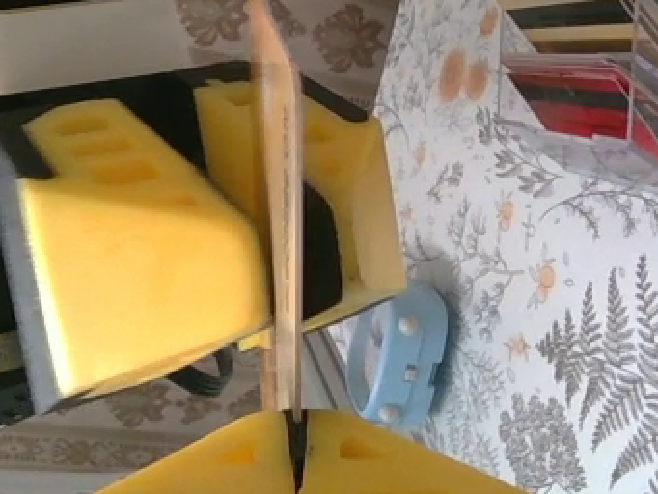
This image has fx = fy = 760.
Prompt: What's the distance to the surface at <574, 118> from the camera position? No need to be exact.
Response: around 34 cm

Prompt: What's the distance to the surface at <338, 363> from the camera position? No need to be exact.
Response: around 69 cm

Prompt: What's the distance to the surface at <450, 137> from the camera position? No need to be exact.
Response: around 53 cm

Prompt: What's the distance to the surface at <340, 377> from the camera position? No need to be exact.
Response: around 68 cm

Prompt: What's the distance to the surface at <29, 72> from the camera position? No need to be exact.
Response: around 16 cm

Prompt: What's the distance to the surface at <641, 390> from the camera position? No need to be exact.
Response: around 33 cm

